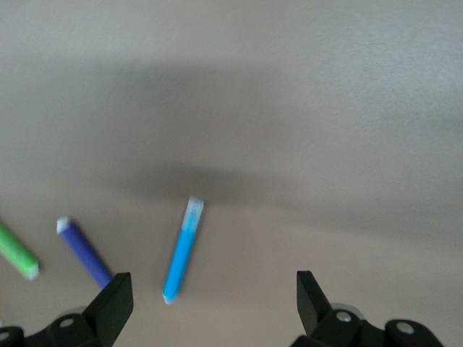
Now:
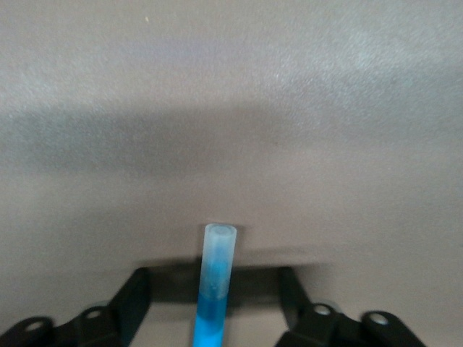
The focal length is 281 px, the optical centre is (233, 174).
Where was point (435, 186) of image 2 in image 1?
[304, 205]
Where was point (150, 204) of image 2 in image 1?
[167, 185]
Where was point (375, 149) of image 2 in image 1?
[277, 182]
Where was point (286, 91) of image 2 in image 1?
[238, 147]
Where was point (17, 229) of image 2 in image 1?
[102, 183]
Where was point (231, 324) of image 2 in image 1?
[196, 251]
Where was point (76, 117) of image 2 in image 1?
[139, 139]
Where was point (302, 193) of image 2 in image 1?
[239, 195]
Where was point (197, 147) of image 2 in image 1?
[193, 163]
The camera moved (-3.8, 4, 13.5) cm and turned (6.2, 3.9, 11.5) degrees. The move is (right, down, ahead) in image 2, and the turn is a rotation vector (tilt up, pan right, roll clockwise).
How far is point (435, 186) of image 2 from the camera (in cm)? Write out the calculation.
Same point in image 1: (304, 205)
Lens distortion: small
With the camera's turn undone = (304, 205) rotated by (-6.2, -3.9, -11.5) degrees = (293, 222)
Shift in x = 293 - 435 = -142 px
Pixels from centre = 293 - 233 = 60 px
Depth = (focal length * move right - pixels from centre * move ahead) / shift = (281 * (-3.8) - 60 * 13.5) / (-142) = (-1067.8 - 810) / (-142) = -1877.8 / (-142) = 13.2 cm
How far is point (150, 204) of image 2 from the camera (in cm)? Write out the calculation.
Same point in image 1: (167, 185)
Lens distortion: small
With the camera's turn undone = (167, 185) rotated by (-6.2, -3.9, -11.5) degrees = (152, 231)
Shift in y = 231 - 204 = 27 px
Pixels from centre = 231 - 174 = 57 px
Depth = (focal length * move down - pixels from centre * move ahead) / shift = (281 * 4 - 57 * 13.5) / 27 = (1124 - 769.5) / 27 = 354.5 / 27 = 13.1 cm
